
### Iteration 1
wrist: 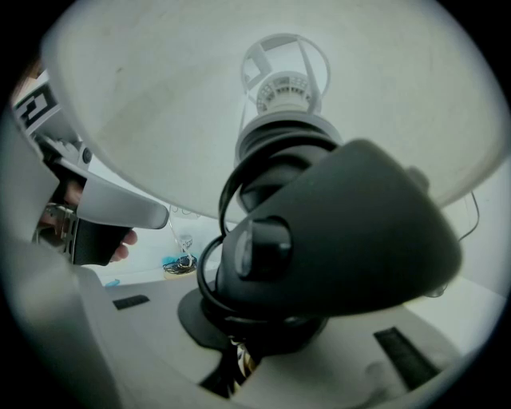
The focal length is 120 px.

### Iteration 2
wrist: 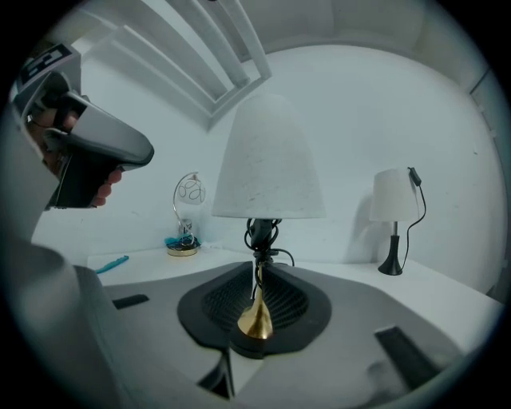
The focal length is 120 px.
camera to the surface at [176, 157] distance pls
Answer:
627 millimetres
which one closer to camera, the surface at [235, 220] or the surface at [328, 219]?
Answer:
The surface at [328, 219]
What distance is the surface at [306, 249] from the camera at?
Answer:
499 millimetres
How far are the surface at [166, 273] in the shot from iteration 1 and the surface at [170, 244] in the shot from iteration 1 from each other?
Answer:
182 millimetres
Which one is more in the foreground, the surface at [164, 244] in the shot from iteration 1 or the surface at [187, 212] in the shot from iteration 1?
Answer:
The surface at [187, 212] in the shot from iteration 1
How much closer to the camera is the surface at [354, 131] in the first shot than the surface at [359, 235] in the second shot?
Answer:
57 millimetres
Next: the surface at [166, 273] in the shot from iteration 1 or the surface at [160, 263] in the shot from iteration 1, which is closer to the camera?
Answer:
The surface at [166, 273] in the shot from iteration 1
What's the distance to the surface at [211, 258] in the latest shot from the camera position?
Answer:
492 millimetres
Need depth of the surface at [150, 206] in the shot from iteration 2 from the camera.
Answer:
500 millimetres
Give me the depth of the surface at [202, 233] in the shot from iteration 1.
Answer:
683 millimetres
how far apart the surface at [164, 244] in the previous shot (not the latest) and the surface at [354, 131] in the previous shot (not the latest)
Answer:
994 millimetres
